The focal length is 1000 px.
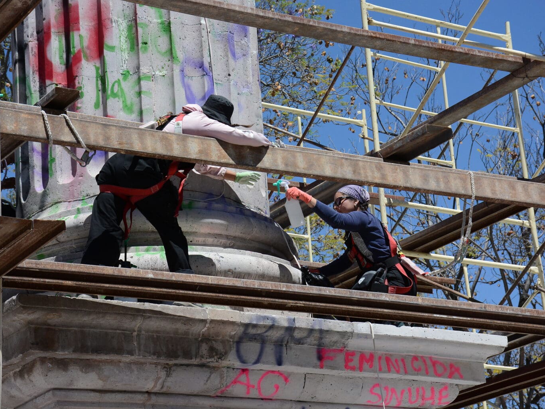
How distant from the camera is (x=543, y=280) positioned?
1144 cm

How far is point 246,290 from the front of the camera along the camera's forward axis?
664 centimetres

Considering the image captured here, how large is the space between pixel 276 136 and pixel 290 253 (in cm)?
1043

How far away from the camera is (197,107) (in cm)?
713

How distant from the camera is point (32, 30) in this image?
26.0 feet

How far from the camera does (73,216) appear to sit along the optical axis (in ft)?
24.0

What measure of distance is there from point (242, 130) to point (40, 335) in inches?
72.7

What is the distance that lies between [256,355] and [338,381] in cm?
76

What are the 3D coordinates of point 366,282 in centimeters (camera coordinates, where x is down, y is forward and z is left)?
(61, 791, -74)

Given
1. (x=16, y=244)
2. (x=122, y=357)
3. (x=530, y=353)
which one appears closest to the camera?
(x=16, y=244)

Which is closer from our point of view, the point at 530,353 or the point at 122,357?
the point at 122,357

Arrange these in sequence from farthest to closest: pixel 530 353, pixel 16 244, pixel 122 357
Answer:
pixel 530 353, pixel 122 357, pixel 16 244

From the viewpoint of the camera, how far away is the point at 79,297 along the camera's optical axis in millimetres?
6459

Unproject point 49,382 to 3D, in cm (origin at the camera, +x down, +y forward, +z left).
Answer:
(113, 633, 141)

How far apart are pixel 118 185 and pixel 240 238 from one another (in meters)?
1.01

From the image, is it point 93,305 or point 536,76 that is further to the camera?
point 536,76

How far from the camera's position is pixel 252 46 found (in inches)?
328

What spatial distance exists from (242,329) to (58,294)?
1.26 m

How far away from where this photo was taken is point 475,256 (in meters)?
20.0

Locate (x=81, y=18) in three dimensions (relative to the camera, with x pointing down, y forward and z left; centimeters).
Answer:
(-146, 786, 150)

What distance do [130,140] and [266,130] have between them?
1297 cm

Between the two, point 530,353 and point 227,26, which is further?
point 530,353

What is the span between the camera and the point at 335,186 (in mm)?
9450
